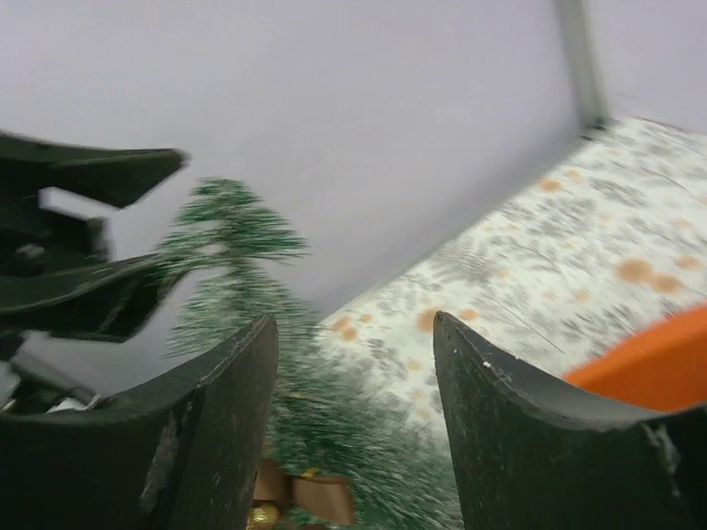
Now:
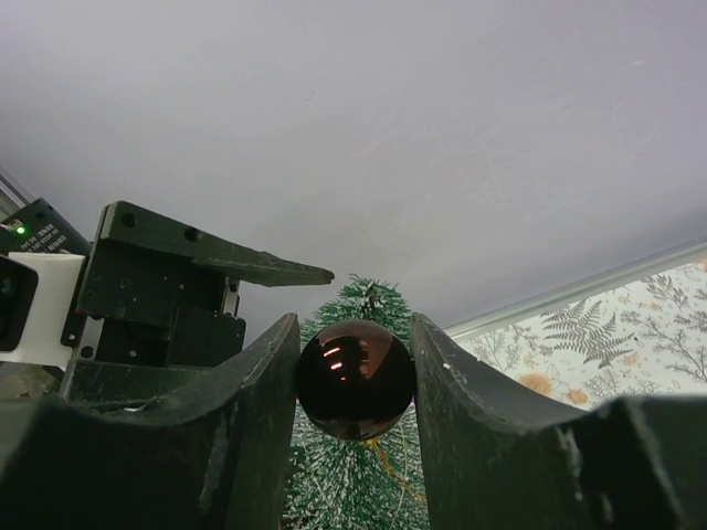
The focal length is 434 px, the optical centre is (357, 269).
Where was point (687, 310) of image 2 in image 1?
[534, 223]
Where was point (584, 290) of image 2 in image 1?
[456, 231]
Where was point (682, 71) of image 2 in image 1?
[479, 31]
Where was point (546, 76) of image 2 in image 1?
[374, 49]
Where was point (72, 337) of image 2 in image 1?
moved
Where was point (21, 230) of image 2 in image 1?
out of view
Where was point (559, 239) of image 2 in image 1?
[425, 192]
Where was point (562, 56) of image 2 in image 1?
[383, 30]
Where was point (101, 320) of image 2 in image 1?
moved
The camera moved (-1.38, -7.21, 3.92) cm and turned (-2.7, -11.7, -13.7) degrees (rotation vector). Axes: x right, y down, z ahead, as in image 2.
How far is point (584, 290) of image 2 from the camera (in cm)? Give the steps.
Match in image 1: (456, 231)
Lens distortion: small
Corrected for the turn = (456, 231) rotated by (2.7, 11.7, 13.7) degrees = (565, 244)
Parallax in y = 244 - 290 = -46 px
Pixels from centre = 244 - 269 = -25 px
Depth = (focal length * move down - pixels from centre * move ahead) / parallax = (434 * (-7.21) - (-25) * 3.92) / (-46) = (-3129.14 - (-98)) / (-46) = -3031.14 / (-46) = 65.9 cm
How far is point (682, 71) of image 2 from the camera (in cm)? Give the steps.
Match in image 1: (479, 31)
Lens distortion: small
Corrected for the turn = (479, 31) rotated by (2.7, 11.7, 13.7) degrees = (651, 30)
Parallax in y = 30 - 71 = -41 px
Pixels from centre = 30 - 269 = -239 px
Depth = (focal length * move down - pixels from centre * move ahead) / parallax = (434 * (-7.21) - (-239) * 3.92) / (-41) = (-3129.14 - (-936.88)) / (-41) = -2192.26 / (-41) = 53.5 cm
